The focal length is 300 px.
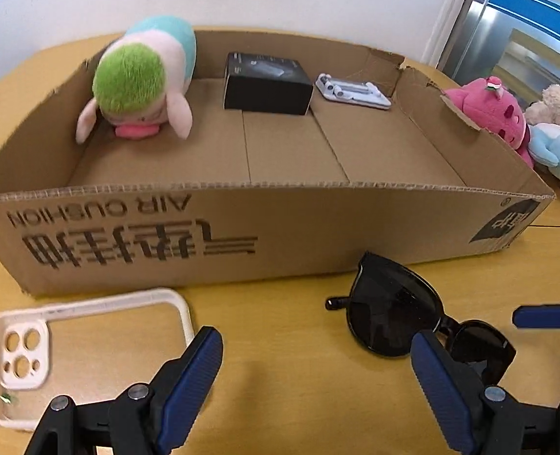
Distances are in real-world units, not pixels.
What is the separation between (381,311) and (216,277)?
0.318 feet

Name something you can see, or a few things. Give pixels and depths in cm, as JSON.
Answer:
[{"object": "plush toy", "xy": [141, 80], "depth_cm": 19.1}]

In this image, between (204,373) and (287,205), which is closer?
(204,373)

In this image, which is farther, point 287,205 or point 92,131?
point 92,131

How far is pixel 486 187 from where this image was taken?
0.279 meters

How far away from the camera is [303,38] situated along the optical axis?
0.368 meters

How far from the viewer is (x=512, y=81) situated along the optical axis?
0.630 meters

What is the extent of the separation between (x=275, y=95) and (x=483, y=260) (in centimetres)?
27.6

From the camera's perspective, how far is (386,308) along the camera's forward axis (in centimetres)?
16.1

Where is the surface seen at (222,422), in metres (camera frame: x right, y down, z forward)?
(-0.032, 0.097, 0.127)

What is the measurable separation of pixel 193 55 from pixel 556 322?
0.408 metres

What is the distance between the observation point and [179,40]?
244mm

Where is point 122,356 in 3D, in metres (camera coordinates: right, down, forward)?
(-0.089, 0.068, 0.139)

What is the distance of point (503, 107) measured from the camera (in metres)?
0.366

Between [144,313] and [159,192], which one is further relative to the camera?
[144,313]

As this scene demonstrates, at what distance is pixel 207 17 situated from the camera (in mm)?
680

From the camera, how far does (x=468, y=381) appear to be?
0.068 meters

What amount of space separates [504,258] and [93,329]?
0.352m
